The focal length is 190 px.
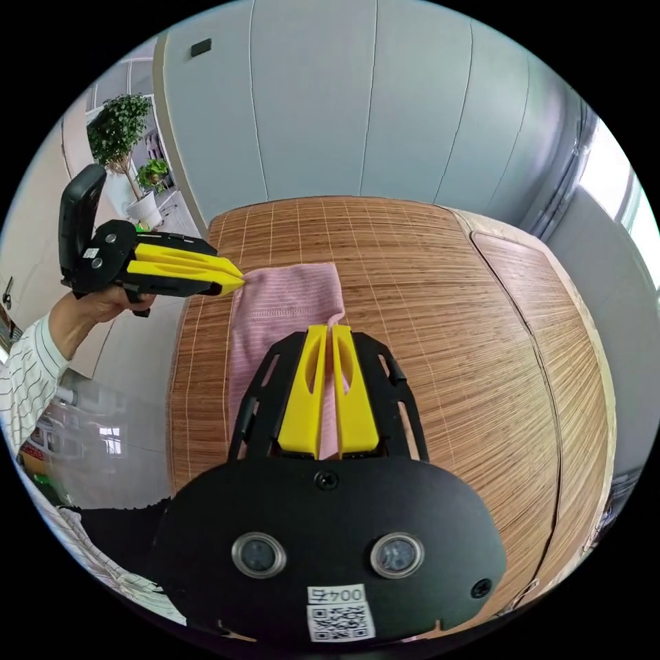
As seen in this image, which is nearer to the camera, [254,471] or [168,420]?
[254,471]

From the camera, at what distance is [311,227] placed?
0.516 m

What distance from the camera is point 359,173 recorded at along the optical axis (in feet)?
3.408

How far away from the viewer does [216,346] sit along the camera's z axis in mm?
359

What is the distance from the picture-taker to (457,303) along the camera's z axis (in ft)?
1.435

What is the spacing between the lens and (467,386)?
1.135 ft

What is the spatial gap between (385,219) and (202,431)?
2.428 ft

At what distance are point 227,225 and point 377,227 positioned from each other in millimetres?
484

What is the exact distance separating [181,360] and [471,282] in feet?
2.552

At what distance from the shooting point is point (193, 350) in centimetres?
35.0

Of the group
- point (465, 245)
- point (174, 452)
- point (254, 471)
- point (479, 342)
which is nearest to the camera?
point (254, 471)

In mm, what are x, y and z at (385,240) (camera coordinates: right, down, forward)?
(156, -282, 516)

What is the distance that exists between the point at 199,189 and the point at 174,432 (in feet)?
4.763

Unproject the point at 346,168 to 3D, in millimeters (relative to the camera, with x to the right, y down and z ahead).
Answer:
(93, -1122, 996)

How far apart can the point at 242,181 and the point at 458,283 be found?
1.375 meters

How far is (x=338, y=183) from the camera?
1.098 meters

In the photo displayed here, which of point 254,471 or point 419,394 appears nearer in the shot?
point 254,471

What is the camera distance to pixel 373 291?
0.439 metres

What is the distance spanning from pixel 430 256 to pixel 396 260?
0.124 meters

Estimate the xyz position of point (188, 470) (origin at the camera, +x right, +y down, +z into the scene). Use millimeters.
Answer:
(-267, 248, 246)

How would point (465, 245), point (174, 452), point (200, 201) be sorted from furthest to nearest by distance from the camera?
point (200, 201)
point (465, 245)
point (174, 452)

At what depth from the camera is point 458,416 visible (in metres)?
0.319
